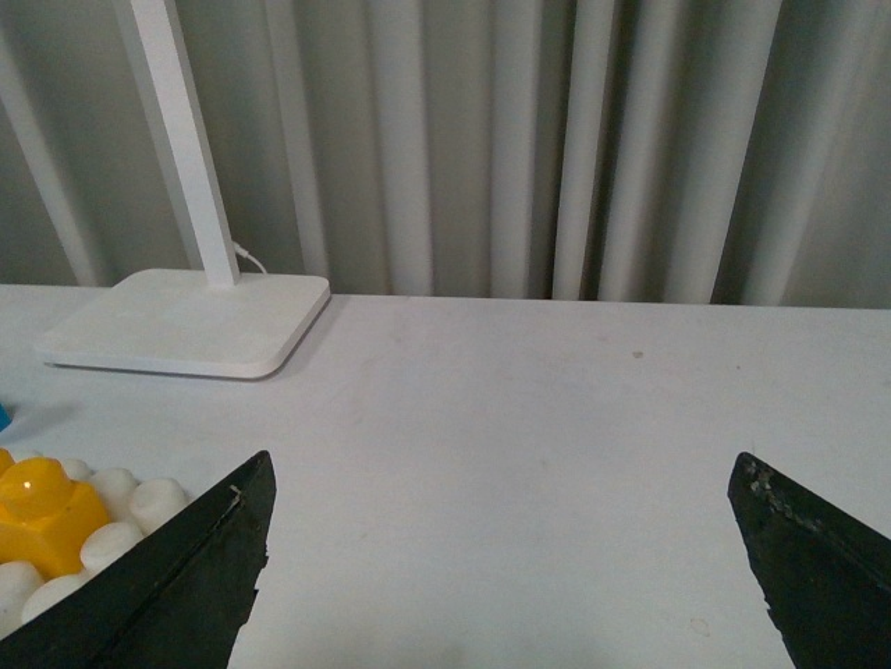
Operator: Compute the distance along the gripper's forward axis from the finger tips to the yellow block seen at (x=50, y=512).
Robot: It's 4.3 in.
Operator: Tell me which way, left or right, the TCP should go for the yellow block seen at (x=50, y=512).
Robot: Looks like left.
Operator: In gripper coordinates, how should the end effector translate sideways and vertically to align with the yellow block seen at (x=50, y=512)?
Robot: Move the gripper 7.8 in to the left and 5.2 in down.
